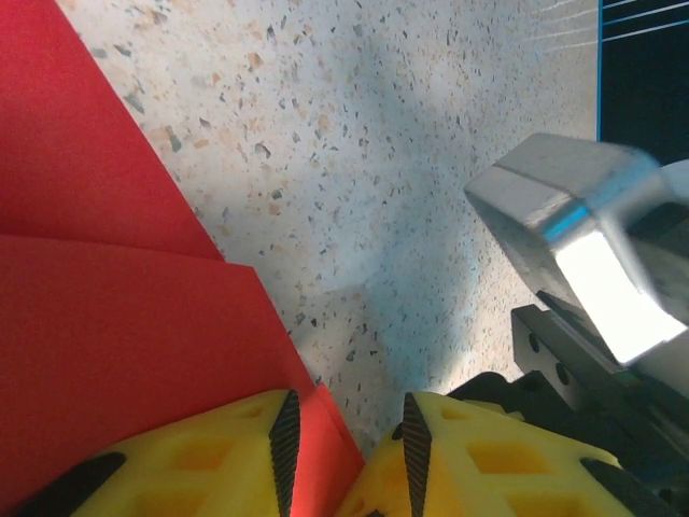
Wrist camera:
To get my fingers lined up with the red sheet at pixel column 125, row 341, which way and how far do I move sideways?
Left 3.6 cm
